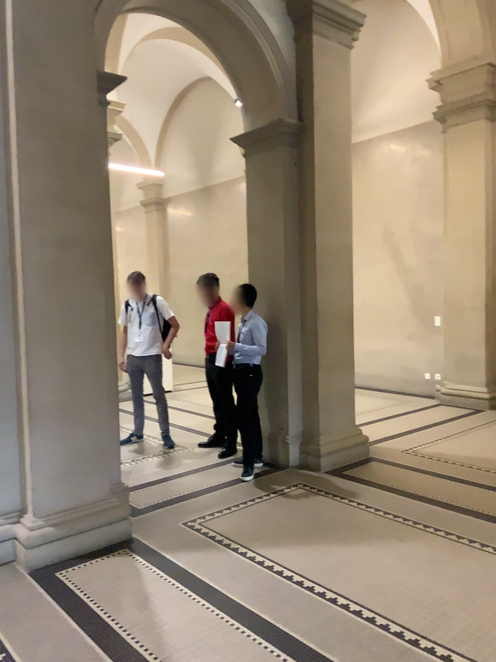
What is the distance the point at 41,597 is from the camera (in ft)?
9.63

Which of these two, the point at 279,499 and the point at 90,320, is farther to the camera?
the point at 279,499

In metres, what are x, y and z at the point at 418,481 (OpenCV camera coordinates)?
(1.40, 1.28, 4.47)

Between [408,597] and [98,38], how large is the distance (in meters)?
3.80

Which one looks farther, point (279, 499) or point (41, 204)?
point (279, 499)

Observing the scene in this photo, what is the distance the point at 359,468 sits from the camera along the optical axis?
492 cm

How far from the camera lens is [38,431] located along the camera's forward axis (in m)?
3.43

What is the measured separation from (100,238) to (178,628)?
237 cm

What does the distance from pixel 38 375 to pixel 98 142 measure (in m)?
1.56

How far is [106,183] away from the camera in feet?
12.1

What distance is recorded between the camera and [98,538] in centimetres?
353

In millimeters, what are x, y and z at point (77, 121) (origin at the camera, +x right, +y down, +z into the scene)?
(-1084, -1293, 3512)

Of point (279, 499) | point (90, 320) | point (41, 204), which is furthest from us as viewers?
point (279, 499)

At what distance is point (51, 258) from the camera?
3.43 metres

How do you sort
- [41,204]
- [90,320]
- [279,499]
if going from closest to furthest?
[41,204] → [90,320] → [279,499]

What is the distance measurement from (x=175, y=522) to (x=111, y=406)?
3.07 feet

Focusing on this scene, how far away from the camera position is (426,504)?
4.06 m

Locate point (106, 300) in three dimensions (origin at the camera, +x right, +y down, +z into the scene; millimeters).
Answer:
(-953, -160, 3709)

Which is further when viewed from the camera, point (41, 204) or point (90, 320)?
point (90, 320)

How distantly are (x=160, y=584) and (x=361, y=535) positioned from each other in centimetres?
135

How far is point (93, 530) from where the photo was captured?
139 inches

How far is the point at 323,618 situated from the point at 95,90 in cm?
339

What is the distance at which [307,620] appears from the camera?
266 cm
